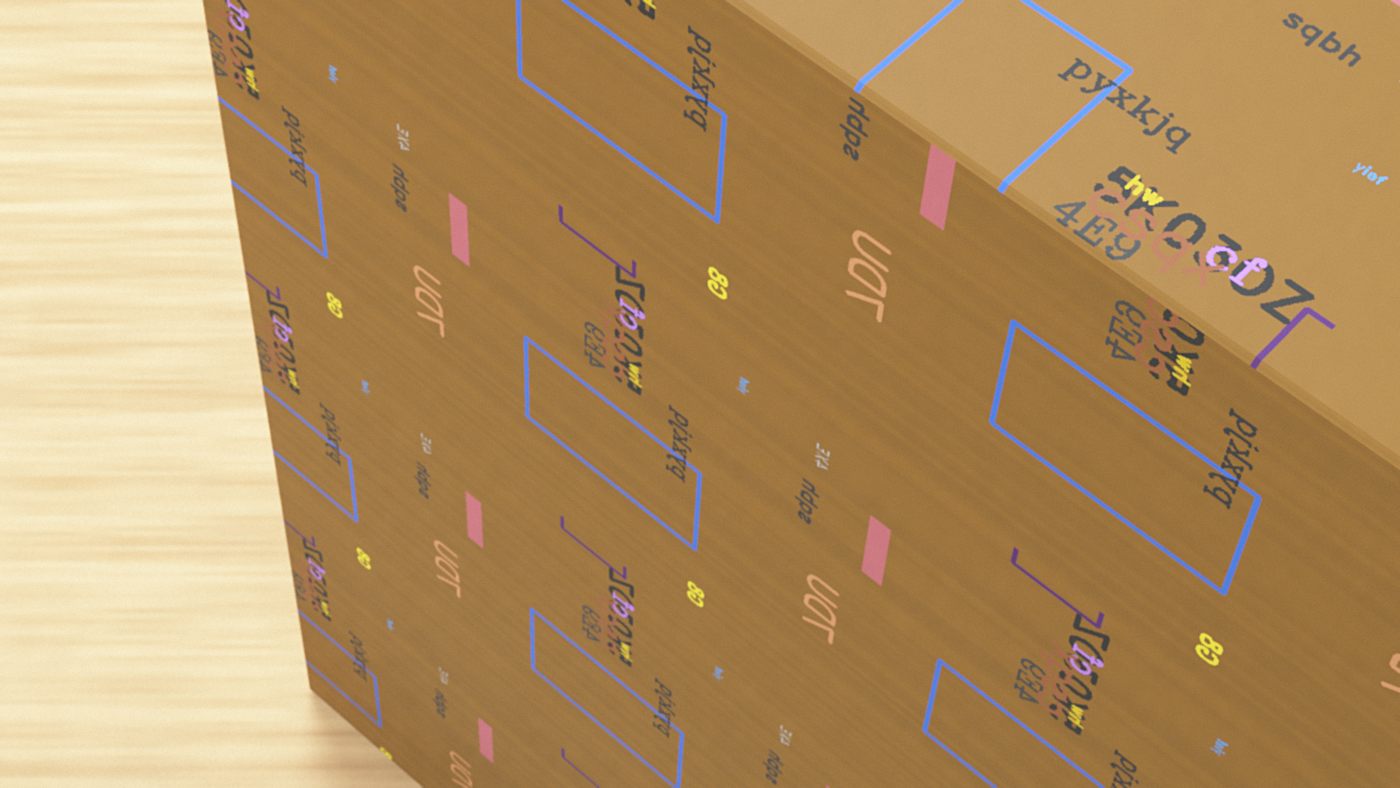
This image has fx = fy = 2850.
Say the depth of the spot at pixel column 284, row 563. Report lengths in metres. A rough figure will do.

0.60

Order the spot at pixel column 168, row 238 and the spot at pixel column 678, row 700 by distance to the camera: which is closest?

spot at pixel column 678, row 700

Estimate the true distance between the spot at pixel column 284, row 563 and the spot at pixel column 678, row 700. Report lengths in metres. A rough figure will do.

0.17

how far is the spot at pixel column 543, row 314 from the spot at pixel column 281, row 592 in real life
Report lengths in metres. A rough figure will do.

0.21

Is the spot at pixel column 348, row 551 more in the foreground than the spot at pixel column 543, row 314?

no

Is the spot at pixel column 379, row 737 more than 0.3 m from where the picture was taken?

yes

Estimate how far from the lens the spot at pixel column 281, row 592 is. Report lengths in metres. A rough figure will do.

0.60

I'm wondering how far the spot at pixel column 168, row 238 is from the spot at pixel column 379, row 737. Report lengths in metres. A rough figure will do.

0.14

